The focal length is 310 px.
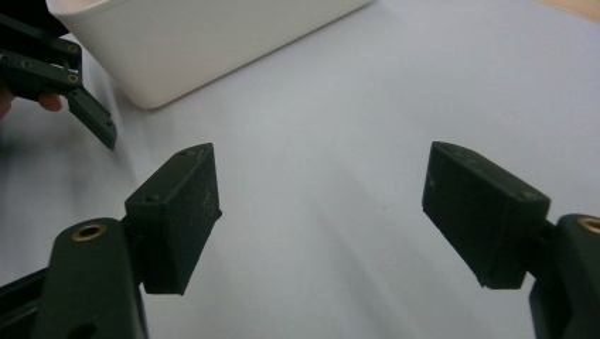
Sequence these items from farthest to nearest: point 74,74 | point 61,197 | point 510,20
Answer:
point 510,20, point 61,197, point 74,74

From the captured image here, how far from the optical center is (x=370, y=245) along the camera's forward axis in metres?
0.178

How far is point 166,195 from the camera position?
73 mm

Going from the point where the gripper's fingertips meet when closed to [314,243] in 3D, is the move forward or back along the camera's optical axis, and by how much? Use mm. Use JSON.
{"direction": "forward", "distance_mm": 71}

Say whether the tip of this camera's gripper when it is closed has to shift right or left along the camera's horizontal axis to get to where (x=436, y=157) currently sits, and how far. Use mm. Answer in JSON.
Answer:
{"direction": "right", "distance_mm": 34}

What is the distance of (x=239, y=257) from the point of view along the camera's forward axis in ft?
0.602

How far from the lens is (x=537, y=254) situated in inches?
2.78

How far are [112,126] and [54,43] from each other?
6.1 centimetres

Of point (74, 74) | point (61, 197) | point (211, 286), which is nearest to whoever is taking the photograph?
point (211, 286)

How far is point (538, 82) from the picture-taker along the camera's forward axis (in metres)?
0.229

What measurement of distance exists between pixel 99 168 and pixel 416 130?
246mm

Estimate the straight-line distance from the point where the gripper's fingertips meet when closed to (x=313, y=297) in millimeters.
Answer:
81

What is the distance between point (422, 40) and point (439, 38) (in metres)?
0.014

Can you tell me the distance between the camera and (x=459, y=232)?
8.8 cm

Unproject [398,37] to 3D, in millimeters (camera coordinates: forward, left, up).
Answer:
(282, -92, 123)

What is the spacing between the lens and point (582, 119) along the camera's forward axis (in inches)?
8.07

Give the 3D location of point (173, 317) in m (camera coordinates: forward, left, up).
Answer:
(0.169, 0.069, -0.081)

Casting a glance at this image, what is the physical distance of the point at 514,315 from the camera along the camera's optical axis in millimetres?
148

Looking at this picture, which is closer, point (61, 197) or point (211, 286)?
point (211, 286)

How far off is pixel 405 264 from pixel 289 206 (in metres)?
0.077

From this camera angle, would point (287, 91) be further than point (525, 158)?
Yes

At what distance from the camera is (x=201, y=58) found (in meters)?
0.256

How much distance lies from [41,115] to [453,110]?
0.368 meters

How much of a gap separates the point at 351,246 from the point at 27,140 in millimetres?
302

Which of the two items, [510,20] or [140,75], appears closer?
[140,75]

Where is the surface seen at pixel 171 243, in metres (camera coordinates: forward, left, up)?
(0.073, 0.030, -0.018)

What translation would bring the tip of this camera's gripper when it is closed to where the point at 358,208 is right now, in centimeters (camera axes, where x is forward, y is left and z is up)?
(8.0, -2.8, -1.6)
